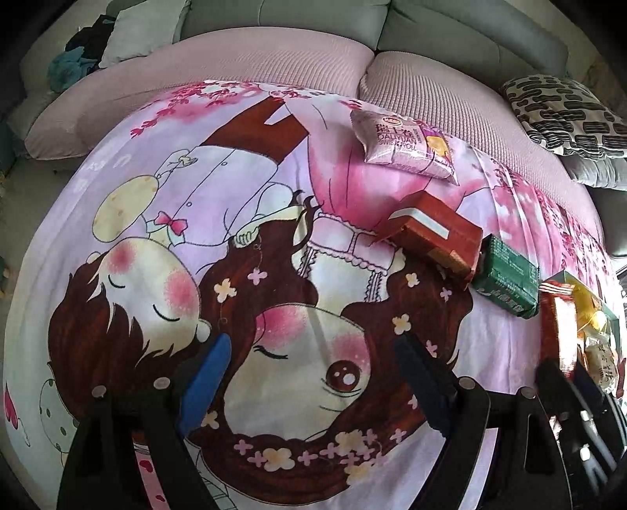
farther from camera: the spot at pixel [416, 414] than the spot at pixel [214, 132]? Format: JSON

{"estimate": false}

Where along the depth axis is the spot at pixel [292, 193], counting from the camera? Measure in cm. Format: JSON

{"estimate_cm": 15.9}

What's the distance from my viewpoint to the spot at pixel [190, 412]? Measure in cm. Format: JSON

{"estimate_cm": 6.4}

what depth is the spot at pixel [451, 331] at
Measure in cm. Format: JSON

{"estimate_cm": 13.7}

